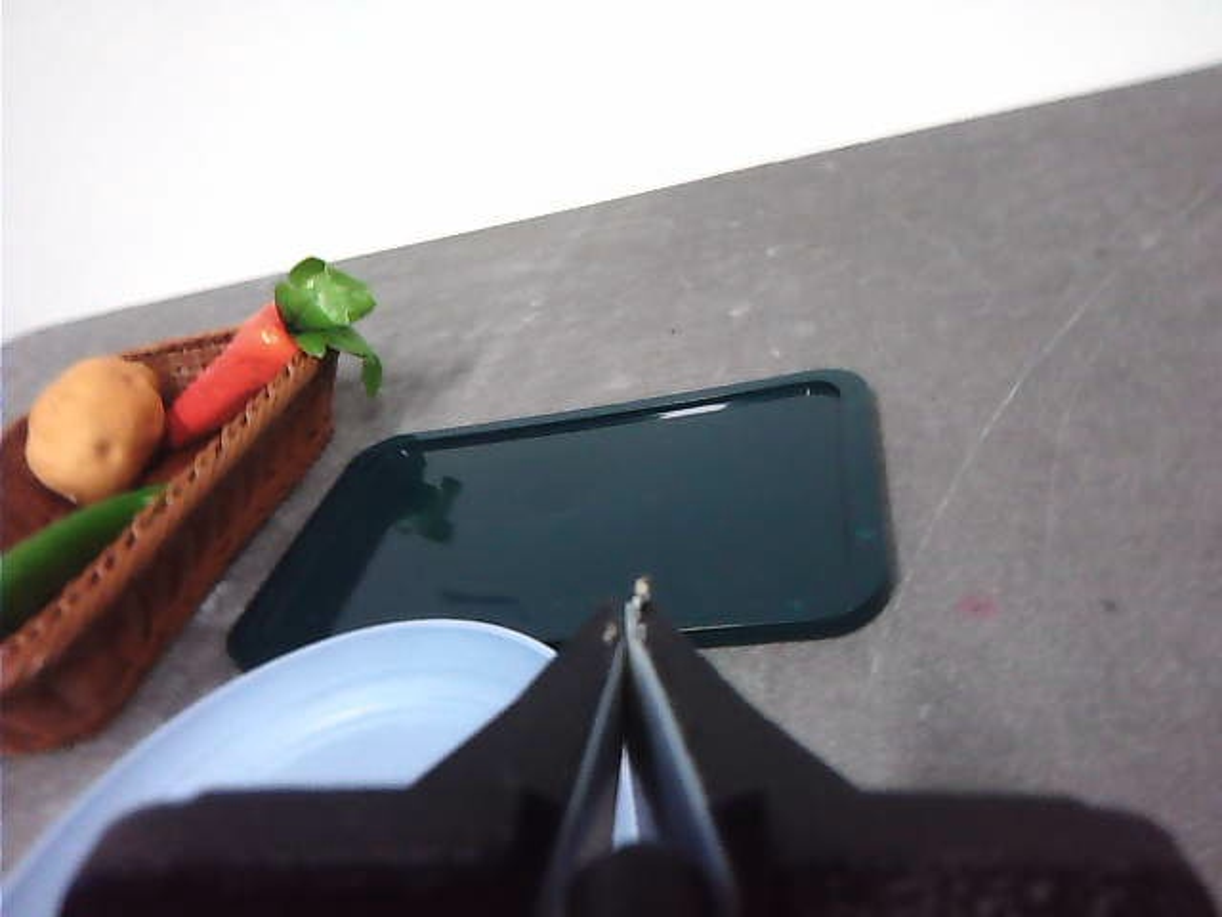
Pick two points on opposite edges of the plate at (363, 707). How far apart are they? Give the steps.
Actual size ≈ 16.7 cm
Edge pixels: (45, 831), (543, 645)
Apparent size = √((543 − 45)² + (831 − 645)²) = 532 px
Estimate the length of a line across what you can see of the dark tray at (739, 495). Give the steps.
Actual size ≈ 26.6 cm
Edge pixels: (282, 560), (883, 497)
Apparent size = √((883 − 282)² + (560 − 497)²) = 604 px
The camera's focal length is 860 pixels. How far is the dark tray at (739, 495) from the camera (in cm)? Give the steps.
Distance = focal length × actual size ÷ apparent size = 860 × 26.6 ÷ 604 = 37.9 cm
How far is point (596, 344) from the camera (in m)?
0.511
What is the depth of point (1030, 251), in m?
0.454
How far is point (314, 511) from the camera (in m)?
0.424
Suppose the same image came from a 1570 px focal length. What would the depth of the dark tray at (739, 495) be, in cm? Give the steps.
Distance = focal length × actual size ÷ apparent size = 1570 × 26.6 ÷ 604 = 69.1 cm
